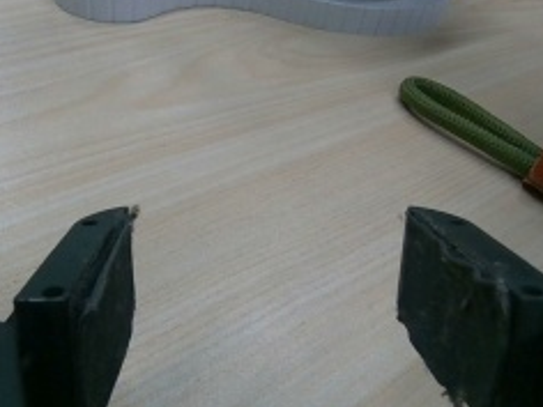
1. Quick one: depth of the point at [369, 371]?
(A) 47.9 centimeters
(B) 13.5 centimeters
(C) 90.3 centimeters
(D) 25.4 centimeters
(B)
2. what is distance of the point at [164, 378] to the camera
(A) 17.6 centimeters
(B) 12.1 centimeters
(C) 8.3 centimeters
(B)
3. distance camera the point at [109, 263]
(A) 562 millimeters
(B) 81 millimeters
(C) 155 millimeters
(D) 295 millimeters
(B)
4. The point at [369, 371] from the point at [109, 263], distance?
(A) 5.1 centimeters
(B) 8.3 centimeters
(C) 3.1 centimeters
(B)
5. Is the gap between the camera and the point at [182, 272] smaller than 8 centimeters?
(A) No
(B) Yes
(A)
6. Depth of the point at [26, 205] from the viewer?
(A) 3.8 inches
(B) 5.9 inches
(B)
